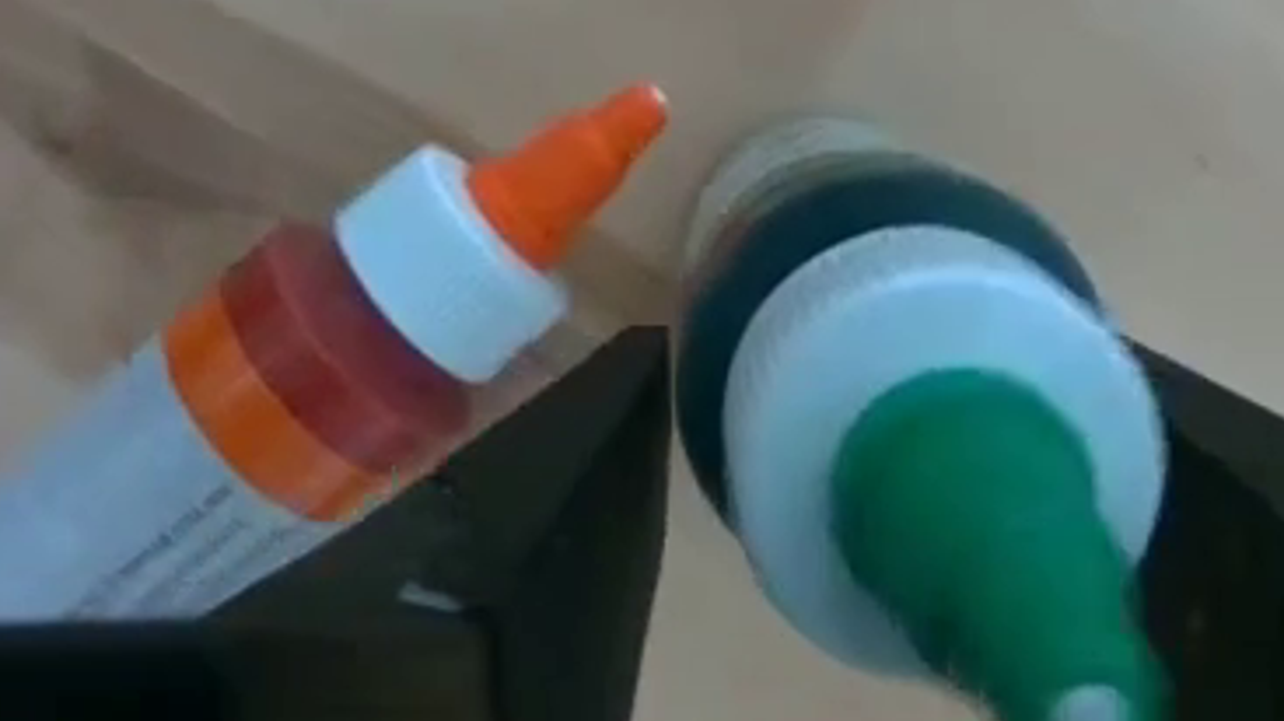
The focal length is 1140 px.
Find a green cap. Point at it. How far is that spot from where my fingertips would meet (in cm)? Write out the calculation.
Where the fingertips would meet: pixel (890, 390), depth ≈ 10.9 cm
Green cap: pixel (974, 533), depth ≈ 6.1 cm
Ahead = object depth − fingertip depth = 6.1 − 10.9 = -4.8 cm
Right of the fingertips ≈ 0.0 cm
Down from the fingertips ≈ 0.0 cm
Straight-line distance = √(ahead² + right² + down²) = √((-4.8)² + 0.0² + 0.0²) = 4.8 cm
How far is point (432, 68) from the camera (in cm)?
15.8
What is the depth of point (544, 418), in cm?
8.4
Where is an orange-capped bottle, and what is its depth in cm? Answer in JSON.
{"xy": [281, 407], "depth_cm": 12.8}
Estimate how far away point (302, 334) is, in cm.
12.9
